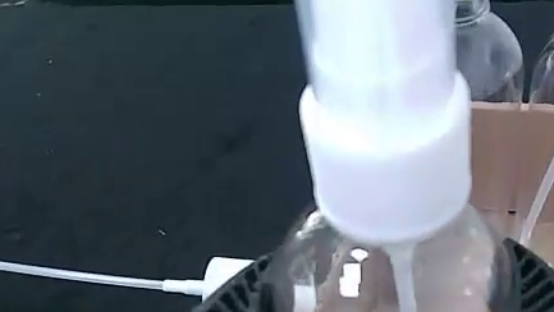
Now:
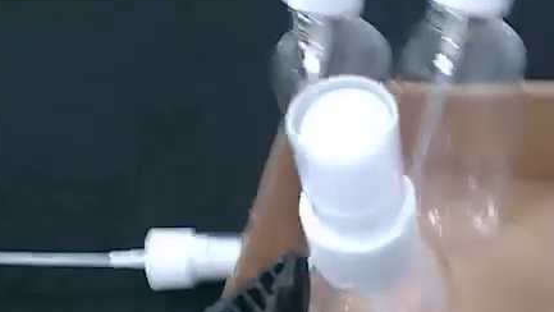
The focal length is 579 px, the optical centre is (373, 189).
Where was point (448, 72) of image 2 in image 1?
out of view
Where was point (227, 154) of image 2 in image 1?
[302, 179]
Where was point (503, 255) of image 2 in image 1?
out of view
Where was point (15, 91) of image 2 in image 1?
[91, 102]
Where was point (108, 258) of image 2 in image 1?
[160, 284]
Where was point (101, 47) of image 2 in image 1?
[183, 65]
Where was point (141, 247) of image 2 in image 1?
[198, 278]
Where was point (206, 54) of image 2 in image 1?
[289, 77]
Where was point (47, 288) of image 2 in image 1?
[92, 308]
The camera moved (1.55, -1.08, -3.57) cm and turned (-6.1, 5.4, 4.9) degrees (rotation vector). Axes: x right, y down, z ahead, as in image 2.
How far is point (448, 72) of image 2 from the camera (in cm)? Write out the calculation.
In image 1: out of view, so can't triangulate
Depth by eye ≈ 18.1 cm
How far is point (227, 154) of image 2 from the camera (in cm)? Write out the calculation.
In image 1: (302, 179)
Lens distortion: small
With the camera's turn undone = (302, 179) rotated by (6.1, -5.4, -4.9) degrees = (242, 125)
Disparity in y = 125 - 154 = -29 px
Pixels from centre = 125 - 189 = -64 px
Depth = (focal length · move down - pixels from centre · move ahead) / disparity = (579 · (-1.08) - (-64) · (-3.57)) / (-29) = (-625.32 - 228.48) / (-29) = -853.8 / (-29) = 29.4 cm
